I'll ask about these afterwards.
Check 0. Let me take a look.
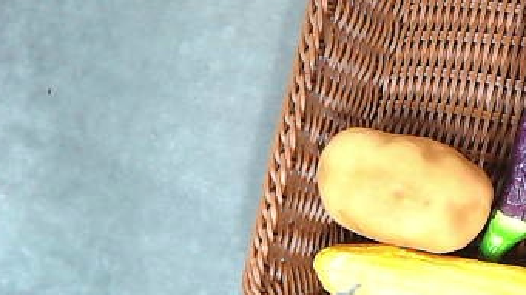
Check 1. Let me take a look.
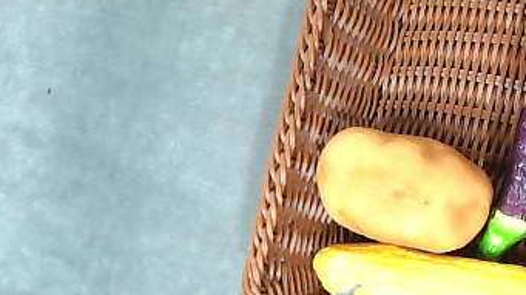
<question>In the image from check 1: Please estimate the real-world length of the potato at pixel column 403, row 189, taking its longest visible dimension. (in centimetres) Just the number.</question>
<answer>8.9</answer>
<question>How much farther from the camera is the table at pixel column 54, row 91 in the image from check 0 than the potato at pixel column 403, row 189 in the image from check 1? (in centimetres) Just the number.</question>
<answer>16.5</answer>
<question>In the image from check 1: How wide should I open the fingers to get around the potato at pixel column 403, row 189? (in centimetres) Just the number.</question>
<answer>5.6</answer>
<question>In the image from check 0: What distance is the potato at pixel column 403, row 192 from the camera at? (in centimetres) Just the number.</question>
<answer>33.8</answer>
